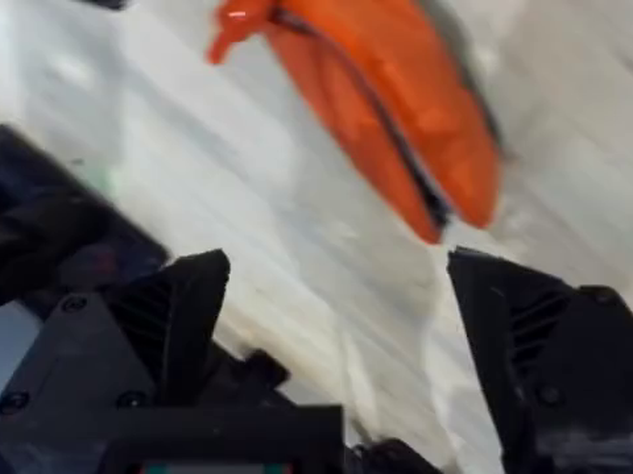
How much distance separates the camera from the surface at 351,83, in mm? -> approx. 245 millimetres
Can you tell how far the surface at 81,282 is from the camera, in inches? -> approx. 20.6 inches
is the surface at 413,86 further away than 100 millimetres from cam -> yes
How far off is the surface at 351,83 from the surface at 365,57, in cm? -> approx. 3.1 centimetres
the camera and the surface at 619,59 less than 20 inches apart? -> yes
